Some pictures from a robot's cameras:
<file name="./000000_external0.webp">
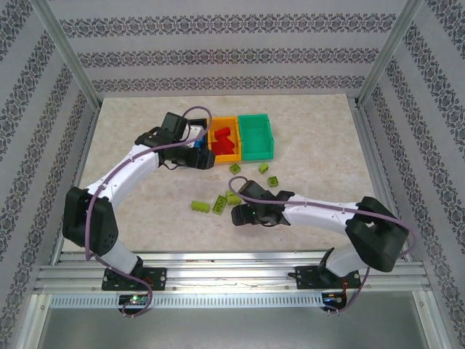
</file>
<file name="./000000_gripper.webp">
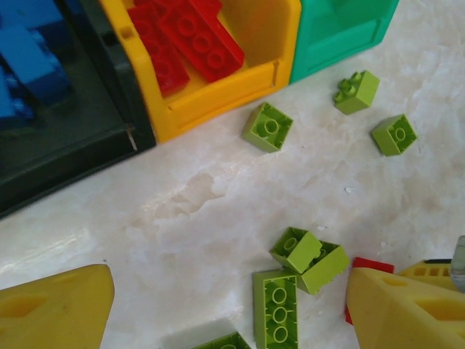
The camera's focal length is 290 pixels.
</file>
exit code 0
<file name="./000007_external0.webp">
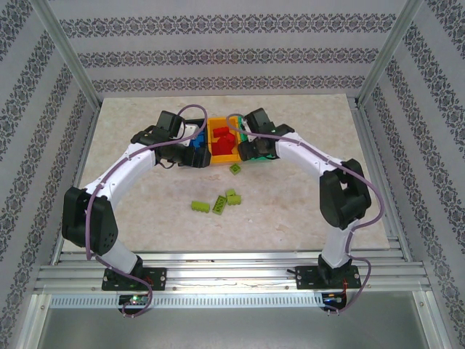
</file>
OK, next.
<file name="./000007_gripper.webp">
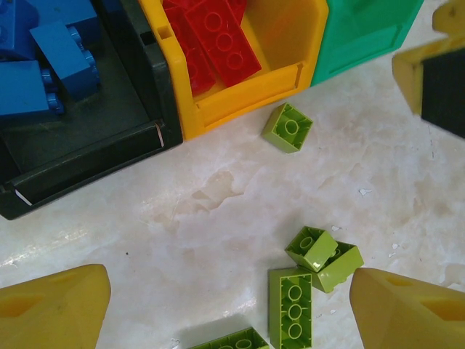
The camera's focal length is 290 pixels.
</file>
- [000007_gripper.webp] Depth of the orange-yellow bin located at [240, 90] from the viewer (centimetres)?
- 21.1 cm.
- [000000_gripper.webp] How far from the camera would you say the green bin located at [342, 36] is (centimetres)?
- About 24.6 cm from the camera.
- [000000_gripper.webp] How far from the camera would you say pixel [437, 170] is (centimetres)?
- Roughly 33.9 cm.
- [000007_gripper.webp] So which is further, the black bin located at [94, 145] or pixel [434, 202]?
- Farther: pixel [434, 202]
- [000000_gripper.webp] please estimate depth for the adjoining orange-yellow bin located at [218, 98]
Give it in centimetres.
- The adjoining orange-yellow bin located at [218, 98] sits about 21.2 cm away.
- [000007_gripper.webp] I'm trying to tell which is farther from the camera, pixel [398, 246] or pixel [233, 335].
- Pixel [398, 246] is the farther one.
